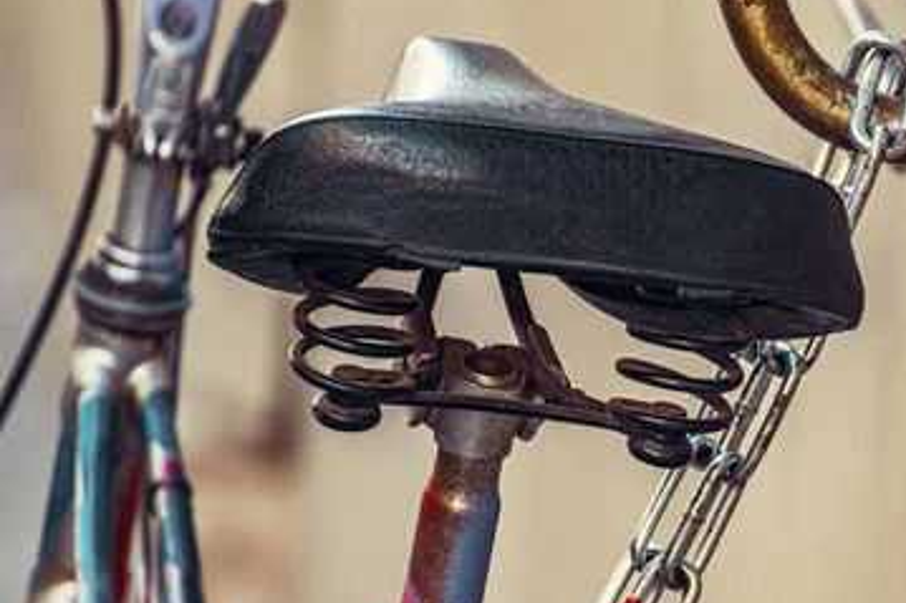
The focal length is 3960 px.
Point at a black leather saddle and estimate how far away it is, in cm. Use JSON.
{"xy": [543, 200], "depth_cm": 125.9}
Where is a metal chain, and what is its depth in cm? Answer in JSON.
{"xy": [717, 455], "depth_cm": 149.8}
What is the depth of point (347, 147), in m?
1.275
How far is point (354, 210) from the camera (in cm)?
126.9
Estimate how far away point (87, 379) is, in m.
1.878
